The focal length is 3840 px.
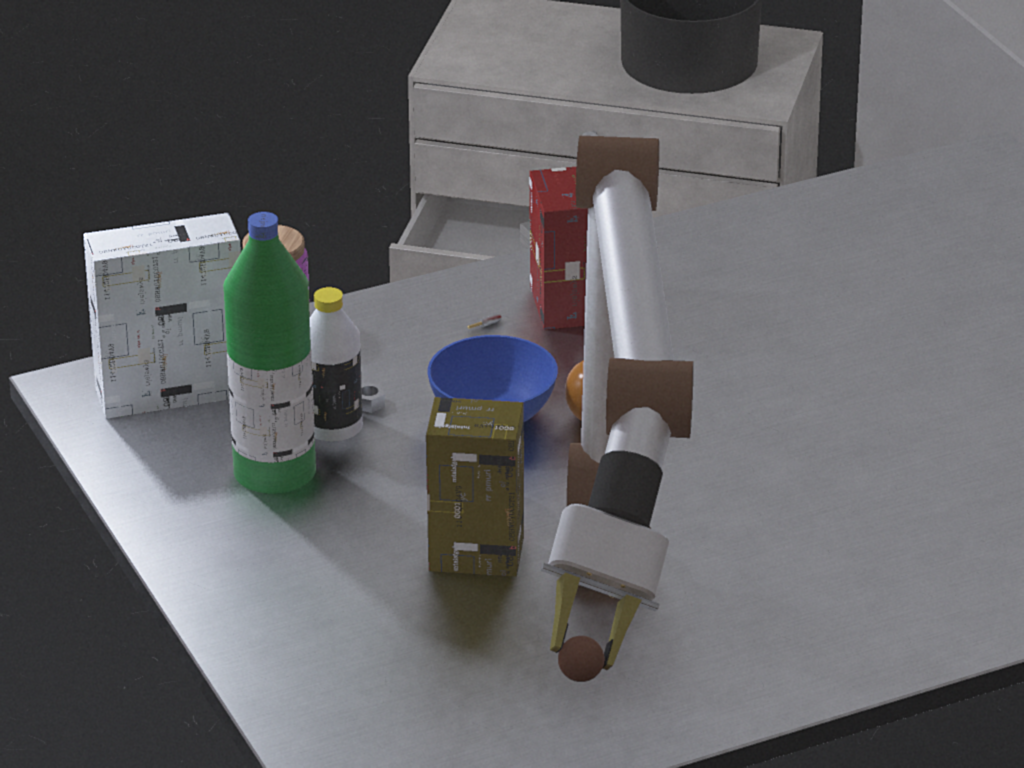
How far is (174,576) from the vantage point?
393.3 cm

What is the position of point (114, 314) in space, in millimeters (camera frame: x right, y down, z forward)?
(-425, -74, 4106)

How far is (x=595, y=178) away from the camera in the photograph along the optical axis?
3.792m

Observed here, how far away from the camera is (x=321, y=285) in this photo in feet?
19.098

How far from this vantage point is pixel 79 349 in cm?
567.5

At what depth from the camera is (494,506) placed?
3.883 m

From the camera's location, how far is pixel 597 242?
3.820m

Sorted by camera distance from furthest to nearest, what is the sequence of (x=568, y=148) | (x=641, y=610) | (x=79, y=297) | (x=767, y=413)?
(x=79, y=297) > (x=568, y=148) > (x=767, y=413) > (x=641, y=610)

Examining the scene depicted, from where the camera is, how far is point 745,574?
393.1 centimetres

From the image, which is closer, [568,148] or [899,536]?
[899,536]

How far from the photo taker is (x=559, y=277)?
4285 millimetres

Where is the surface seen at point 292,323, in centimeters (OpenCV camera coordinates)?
(-22.6, -6.2, 395.0)

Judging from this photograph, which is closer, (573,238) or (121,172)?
(573,238)

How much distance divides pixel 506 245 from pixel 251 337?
1625 millimetres

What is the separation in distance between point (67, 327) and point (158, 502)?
67.74 inches

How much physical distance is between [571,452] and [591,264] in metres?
0.194

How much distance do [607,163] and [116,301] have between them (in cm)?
61.5
